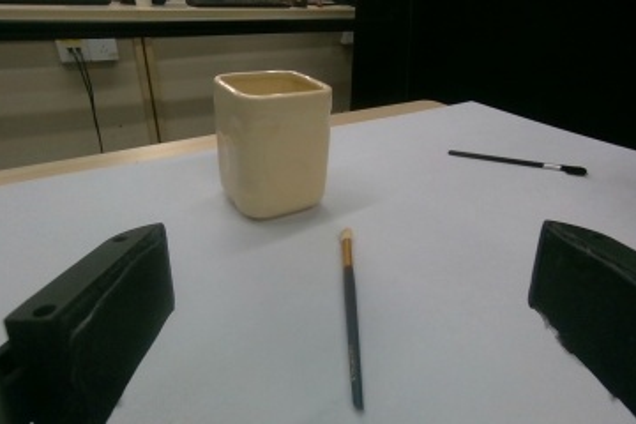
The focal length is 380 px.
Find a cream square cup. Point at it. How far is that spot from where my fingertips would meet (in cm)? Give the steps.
Where the fingertips would meet: at (346, 237), depth ≈ 11.4 cm
Cream square cup: at (272, 103), depth ≈ 28.1 cm
Ahead = object depth - fingertip depth = 28.1 - 11.4 = 16.7 cm
Right of the fingertips ≈ -3.9 cm
Down from the fingertips ≈ -8.7 cm
Distance = √(ahead² + right² + down²) = √(16.7² + (-3.9)² + (-8.7)²) = 19.2 cm
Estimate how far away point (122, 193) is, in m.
0.367
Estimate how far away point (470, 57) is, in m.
1.248
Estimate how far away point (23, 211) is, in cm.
33.3
